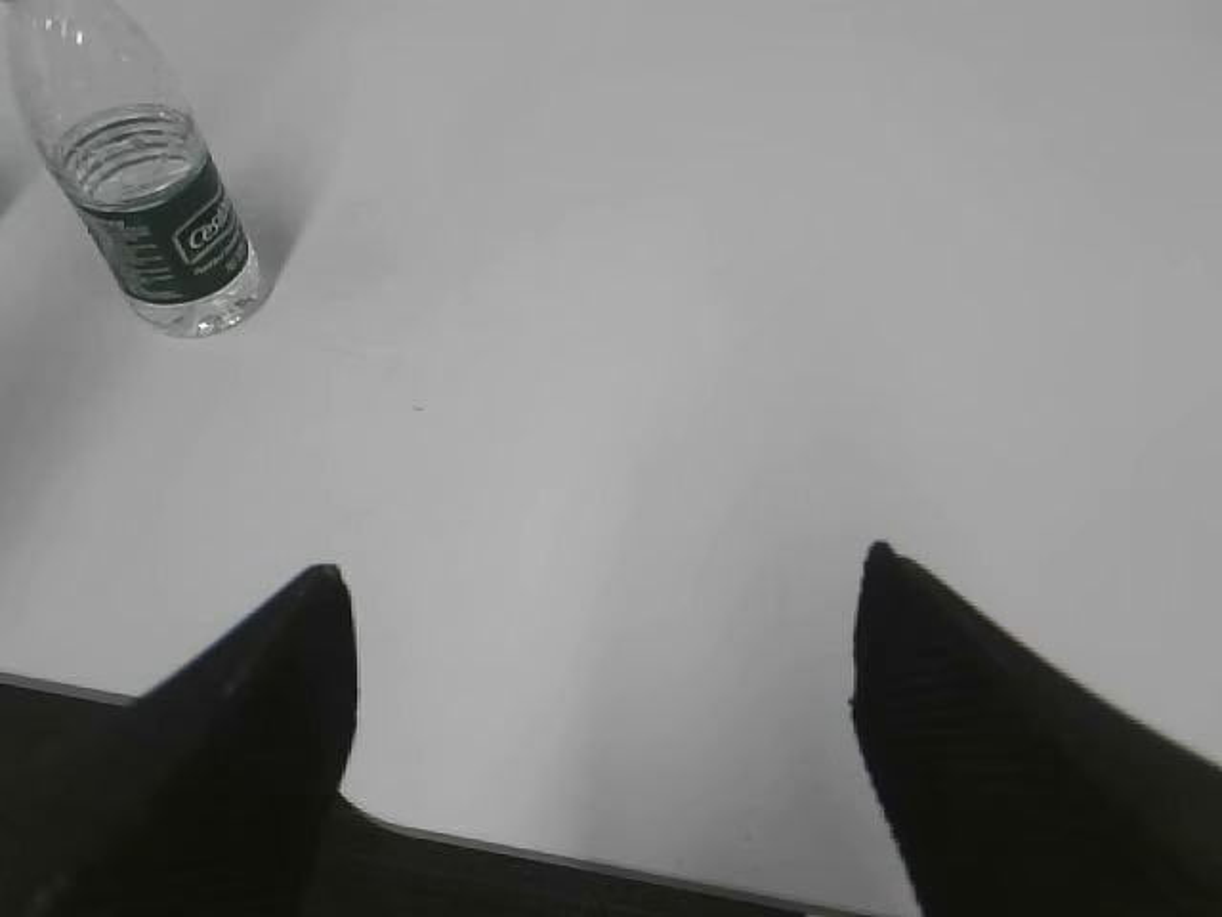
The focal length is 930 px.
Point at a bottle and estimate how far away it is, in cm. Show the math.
Location: (153, 184)
Edges: (62, 191), (195, 125)
Size in pixels = sqrt((195 - 62)^2 + (191 - 125)^2) = 148 px
Actual size ≈ 5.5 cm
Distance = focal length * actual size / size in pixels = 930 * 5.5 / 148 = 34.6 cm
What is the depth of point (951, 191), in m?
0.483
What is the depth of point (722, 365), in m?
0.418
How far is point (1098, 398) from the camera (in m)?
0.406
